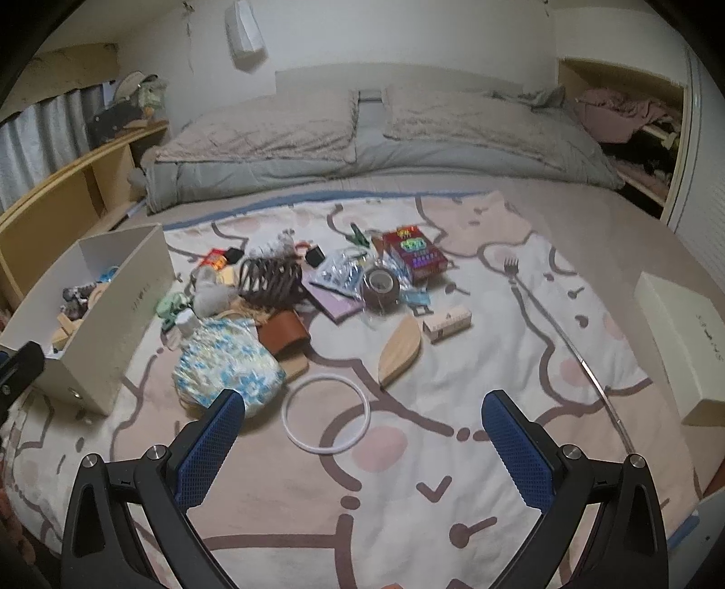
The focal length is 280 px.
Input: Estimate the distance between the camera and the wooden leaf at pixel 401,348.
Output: around 276 mm
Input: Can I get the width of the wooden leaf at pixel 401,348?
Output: around 32 mm
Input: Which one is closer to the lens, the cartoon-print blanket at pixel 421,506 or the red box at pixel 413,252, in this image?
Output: the cartoon-print blanket
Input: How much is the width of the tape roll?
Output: around 44 mm
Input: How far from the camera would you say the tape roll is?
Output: around 325 mm
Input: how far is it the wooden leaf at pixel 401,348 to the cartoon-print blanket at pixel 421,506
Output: around 152 mm
